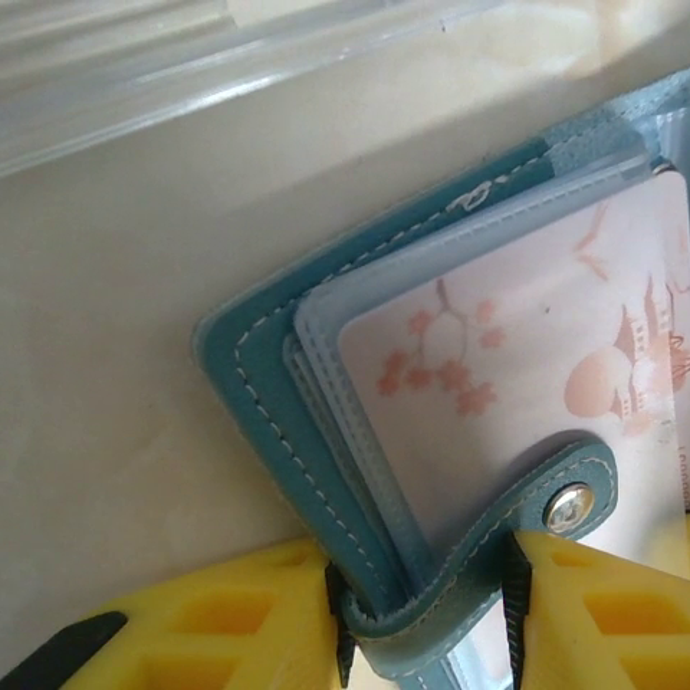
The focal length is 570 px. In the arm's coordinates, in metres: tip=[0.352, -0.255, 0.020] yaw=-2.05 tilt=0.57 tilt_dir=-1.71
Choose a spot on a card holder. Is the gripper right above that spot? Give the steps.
Card holder: at (674, 122)
Where the gripper would land: (429, 556)
Gap right in the image ≈ 0.038 m
Gap up in the image ≈ 0.069 m
Image right, in the arm's axes = (cos(yaw), sin(yaw)) = (cos(-2.05), sin(-2.05)) = (-0.461, -0.887)
Image up, in the arm's axes = (-sin(yaw), cos(yaw)) = (0.887, -0.461)
Move = gap right × image right + gap up × image up = 0.038 × (-0.461, -0.887) + 0.069 × (0.887, -0.461) = (0.044, -0.066) m
Goal = tip + move = (0.352, -0.255) + (0.044, -0.066) = (0.396, -0.321) m
Distance to move = √(0.044² + (-0.066)²) = 0.079 m
Lined up (within 0.02 m)? 0.079 ≥ 0.02, so no
